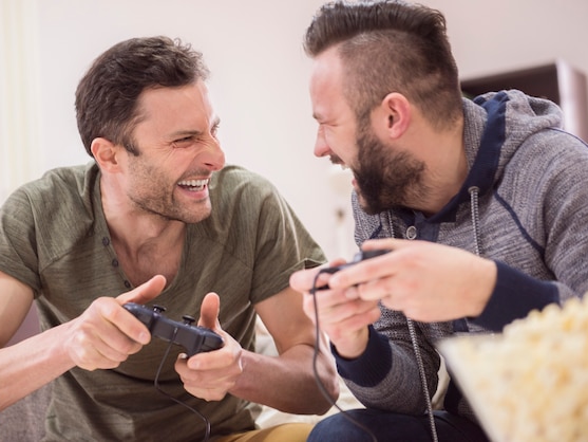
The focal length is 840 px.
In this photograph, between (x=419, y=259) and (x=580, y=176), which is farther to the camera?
(x=580, y=176)

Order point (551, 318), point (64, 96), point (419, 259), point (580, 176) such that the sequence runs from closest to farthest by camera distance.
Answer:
point (551, 318) < point (419, 259) < point (580, 176) < point (64, 96)

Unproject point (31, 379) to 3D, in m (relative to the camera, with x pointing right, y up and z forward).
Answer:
(-0.46, -0.28, 1.47)

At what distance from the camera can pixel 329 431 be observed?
51.4 inches

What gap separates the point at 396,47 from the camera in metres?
1.42

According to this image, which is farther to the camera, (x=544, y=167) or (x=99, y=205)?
(x=99, y=205)

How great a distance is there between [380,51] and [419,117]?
0.14 meters

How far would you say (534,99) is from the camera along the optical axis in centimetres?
146

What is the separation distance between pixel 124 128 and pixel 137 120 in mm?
37

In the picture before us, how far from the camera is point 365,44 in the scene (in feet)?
4.69

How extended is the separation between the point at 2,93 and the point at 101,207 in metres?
1.40

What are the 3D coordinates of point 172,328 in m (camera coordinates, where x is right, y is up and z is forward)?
(-0.18, -0.16, 1.27)

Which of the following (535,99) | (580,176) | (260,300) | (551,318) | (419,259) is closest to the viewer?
(551,318)

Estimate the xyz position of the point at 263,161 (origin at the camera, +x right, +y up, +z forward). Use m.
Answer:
(-0.13, 0.25, 3.52)

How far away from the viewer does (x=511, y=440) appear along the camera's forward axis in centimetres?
66

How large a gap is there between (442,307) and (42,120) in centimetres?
231

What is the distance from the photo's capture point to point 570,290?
43.4 inches

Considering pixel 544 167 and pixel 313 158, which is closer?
pixel 544 167

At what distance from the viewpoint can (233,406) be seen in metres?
1.76

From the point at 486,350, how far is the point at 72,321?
915 mm

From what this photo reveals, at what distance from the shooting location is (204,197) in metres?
1.70

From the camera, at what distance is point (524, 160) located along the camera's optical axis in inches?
51.5

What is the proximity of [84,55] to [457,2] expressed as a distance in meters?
1.52
